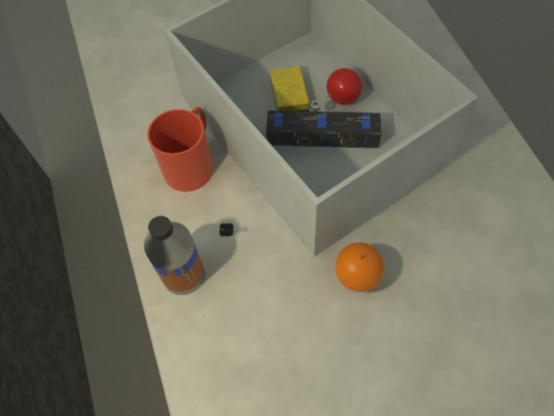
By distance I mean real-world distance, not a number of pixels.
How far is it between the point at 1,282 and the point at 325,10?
0.811 meters

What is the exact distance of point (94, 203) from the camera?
1721 millimetres

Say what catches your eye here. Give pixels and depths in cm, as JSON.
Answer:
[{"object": "key", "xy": [230, 229], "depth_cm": 91.5}, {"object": "bottle", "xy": [174, 256], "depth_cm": 76.0}, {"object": "sponge", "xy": [289, 89], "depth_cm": 101.7}, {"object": "box", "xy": [323, 129], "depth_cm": 95.4}]

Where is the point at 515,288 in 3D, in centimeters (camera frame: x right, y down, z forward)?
(36.6, 12.3, 85.0)

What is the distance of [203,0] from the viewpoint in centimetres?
117.9

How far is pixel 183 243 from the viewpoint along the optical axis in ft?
2.508

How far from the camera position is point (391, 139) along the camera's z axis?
989 millimetres

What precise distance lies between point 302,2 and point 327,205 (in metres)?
0.471

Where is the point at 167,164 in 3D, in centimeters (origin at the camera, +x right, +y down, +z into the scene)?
(-17.1, -6.8, 88.8)

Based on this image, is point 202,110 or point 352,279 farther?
point 202,110

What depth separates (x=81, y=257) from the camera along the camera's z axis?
163.6 cm

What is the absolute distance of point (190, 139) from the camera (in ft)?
3.170

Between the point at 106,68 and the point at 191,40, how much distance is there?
0.790 ft

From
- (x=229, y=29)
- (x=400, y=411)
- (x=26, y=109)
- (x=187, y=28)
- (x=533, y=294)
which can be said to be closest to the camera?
(x=400, y=411)

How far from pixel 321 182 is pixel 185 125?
0.806 feet

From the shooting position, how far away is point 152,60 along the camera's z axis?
1103 millimetres

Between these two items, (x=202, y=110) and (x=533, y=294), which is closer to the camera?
(x=533, y=294)

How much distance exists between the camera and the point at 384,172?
807 millimetres
